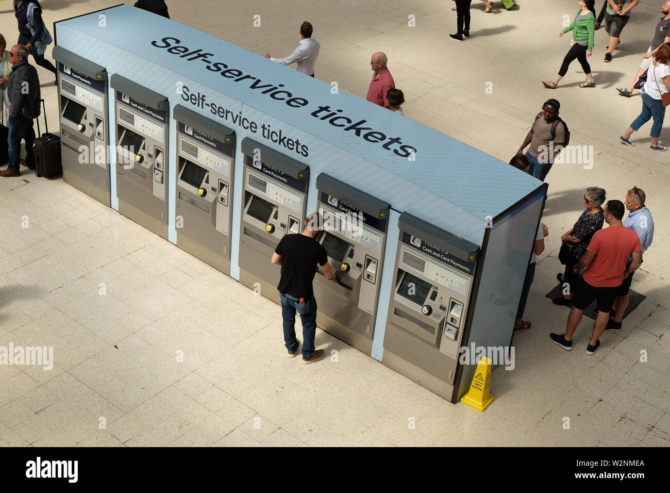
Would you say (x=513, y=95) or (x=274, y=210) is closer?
(x=274, y=210)

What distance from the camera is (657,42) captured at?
13.0 m

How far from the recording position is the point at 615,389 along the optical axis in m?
7.68

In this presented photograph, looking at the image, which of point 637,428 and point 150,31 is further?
point 150,31

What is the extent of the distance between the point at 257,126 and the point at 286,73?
0.95 metres

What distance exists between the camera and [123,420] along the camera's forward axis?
6949 mm

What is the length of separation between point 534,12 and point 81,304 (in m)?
11.5

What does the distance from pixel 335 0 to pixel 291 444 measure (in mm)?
11345

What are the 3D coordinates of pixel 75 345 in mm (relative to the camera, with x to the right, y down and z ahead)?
(-2498, 950, 7734)

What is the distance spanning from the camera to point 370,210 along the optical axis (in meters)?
7.05

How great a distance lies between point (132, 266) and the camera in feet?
29.1

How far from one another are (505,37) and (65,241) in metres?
9.33

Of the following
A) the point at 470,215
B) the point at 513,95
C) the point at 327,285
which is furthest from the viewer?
the point at 513,95

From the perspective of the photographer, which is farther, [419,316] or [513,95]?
[513,95]

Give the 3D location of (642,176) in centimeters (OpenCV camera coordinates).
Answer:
(427, -98, 1115)

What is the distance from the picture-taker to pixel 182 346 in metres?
7.83

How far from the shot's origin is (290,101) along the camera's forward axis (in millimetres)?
7945

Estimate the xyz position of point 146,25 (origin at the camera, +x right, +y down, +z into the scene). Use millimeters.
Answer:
(-2193, -2570, 9328)

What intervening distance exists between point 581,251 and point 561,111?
501 cm

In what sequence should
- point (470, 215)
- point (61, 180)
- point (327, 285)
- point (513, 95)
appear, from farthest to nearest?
point (513, 95) > point (61, 180) > point (327, 285) > point (470, 215)

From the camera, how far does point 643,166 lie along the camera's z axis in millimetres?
11383

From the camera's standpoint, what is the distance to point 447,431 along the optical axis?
711 centimetres
